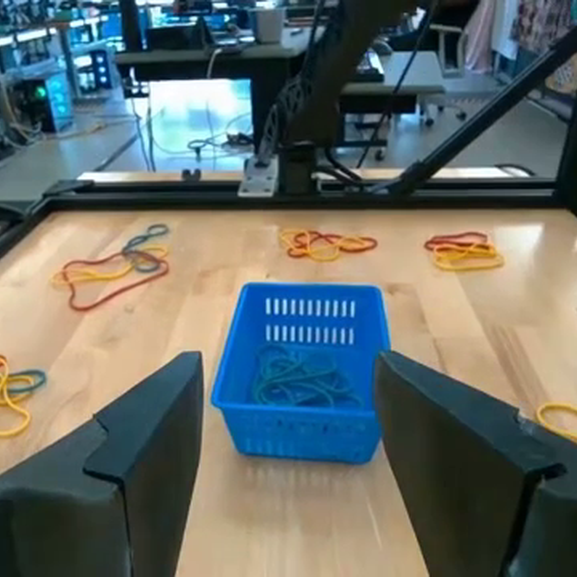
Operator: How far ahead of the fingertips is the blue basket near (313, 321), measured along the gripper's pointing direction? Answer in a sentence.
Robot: The approach-axis offset between the TCP and the blue basket near (313, 321) is 0.308 metres.
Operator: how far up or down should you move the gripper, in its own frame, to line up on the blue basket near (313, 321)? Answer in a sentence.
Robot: For the arm to point straight at the blue basket near (313, 321), its up/down shift in the end effector's frame is 0.116 metres down.
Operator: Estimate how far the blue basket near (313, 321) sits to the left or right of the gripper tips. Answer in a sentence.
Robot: The arm's lateral step to align the jaws with the blue basket near (313, 321) is 0.049 metres to the right.
